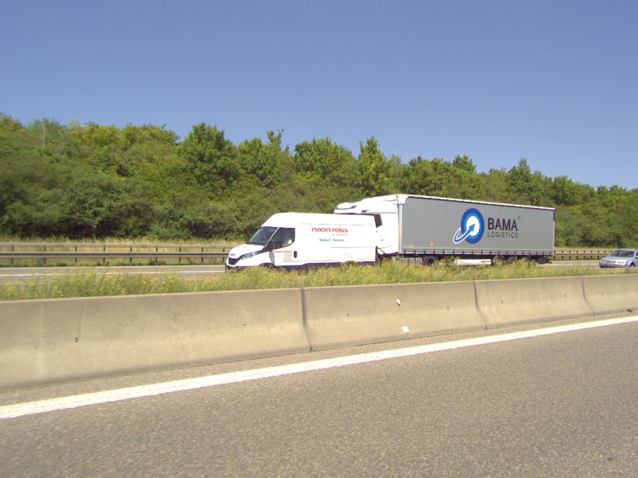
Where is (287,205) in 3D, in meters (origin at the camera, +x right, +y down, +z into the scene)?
(-3.11, -3.16, 40.88)

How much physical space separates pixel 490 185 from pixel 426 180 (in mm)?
18671

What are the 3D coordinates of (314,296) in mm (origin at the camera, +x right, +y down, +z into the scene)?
(-65, 779, 5976)

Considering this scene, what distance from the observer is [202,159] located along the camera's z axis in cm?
3977

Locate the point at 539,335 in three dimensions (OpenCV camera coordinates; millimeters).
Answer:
(3465, 1466, 6742)

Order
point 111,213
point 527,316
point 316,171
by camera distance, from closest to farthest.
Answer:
point 527,316 < point 111,213 < point 316,171

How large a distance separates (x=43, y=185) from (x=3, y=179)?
2.32m

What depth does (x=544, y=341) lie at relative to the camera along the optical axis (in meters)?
6.17

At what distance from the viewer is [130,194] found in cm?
3162

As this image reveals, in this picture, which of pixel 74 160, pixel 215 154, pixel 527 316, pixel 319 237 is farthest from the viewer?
pixel 215 154

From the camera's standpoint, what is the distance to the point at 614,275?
33.9ft

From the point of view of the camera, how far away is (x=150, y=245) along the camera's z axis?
89.9ft

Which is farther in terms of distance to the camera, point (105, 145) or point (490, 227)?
point (105, 145)

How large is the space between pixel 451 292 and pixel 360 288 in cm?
192

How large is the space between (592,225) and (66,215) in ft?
225

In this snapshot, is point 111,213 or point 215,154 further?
point 215,154

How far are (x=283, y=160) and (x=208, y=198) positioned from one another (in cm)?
1627

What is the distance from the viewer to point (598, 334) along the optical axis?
706cm

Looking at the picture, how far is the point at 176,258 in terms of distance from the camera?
24704mm

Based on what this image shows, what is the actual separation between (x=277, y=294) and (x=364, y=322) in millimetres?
1453

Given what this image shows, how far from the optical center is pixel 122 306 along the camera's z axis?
4.65m

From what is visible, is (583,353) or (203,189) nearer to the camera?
(583,353)

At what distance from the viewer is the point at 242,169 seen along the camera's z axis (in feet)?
141
